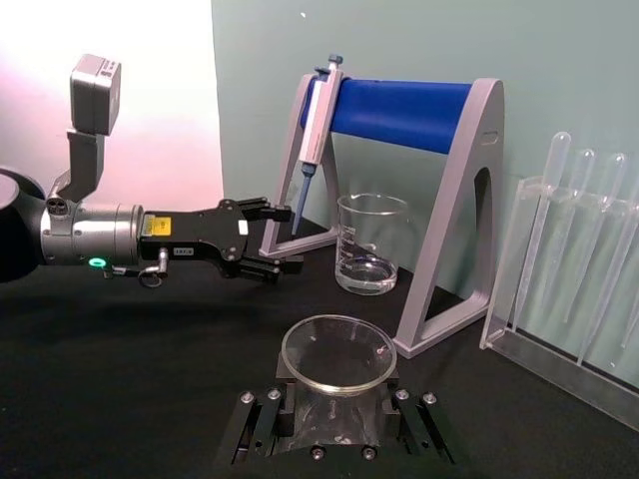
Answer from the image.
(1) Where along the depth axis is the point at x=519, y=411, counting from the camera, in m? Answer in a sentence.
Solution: In camera coordinates, the point at x=519, y=411 has a depth of 0.343m.
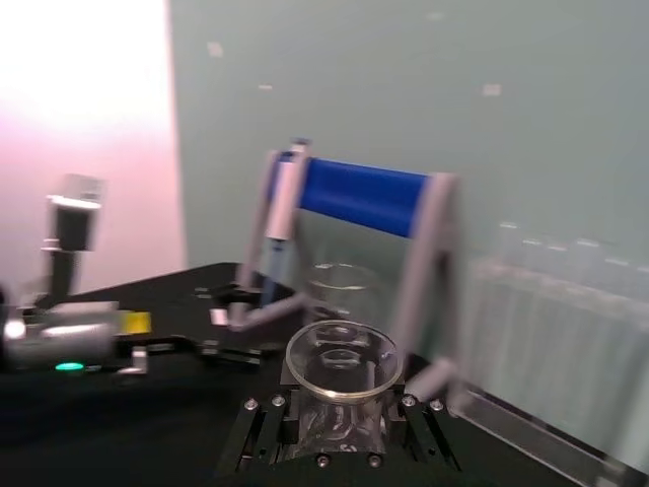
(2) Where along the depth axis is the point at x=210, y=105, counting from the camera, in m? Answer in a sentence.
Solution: In camera coordinates, the point at x=210, y=105 has a depth of 0.873m.
